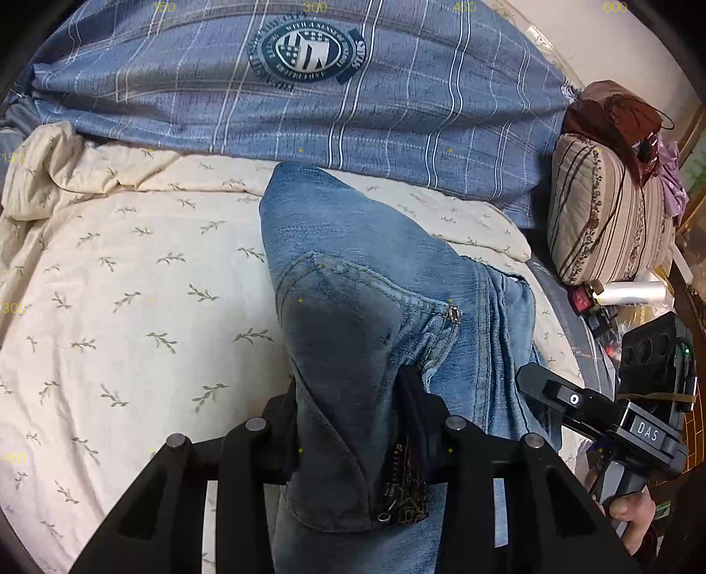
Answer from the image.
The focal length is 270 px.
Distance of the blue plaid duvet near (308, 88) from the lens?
about 276 mm
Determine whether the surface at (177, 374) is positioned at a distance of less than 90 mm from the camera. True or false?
false
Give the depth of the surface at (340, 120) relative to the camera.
about 305 mm
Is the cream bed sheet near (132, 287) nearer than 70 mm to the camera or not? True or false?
false
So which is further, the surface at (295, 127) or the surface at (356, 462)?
the surface at (295, 127)
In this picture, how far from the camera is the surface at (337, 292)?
about 114 mm
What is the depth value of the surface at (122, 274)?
about 165 mm
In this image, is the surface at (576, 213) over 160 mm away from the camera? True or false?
true
